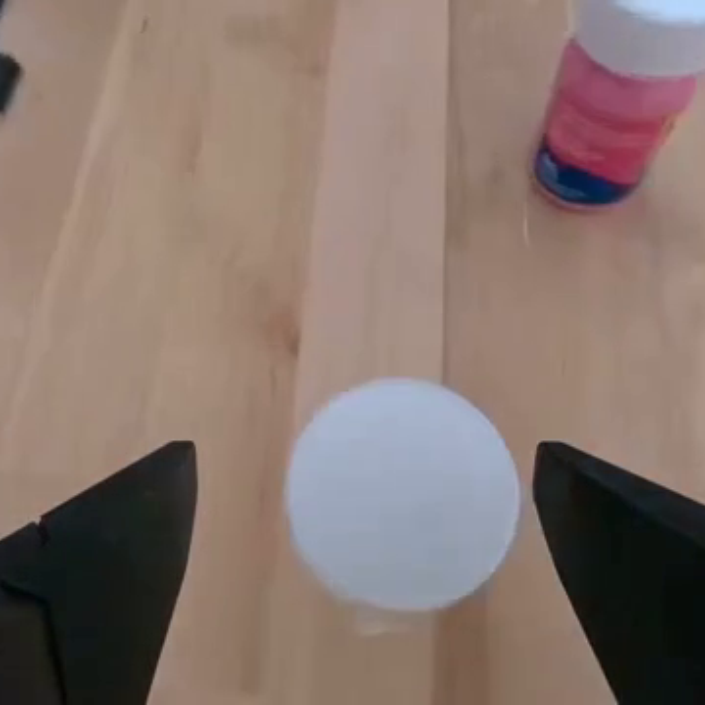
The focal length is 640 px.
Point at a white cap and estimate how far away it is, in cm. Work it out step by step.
Pixel: (404, 496)
Endpoints: (324, 407), (477, 588)
Apparent span = √((477 − 324)² + (588 − 407)²) = 237 px
True span ≈ 4.4 cm
Depth = focal length × true span / apparent span = 640 × 4.4 / 237 = 11.9 cm
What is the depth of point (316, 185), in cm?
23.0
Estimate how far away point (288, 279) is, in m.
0.217
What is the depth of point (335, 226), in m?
0.223
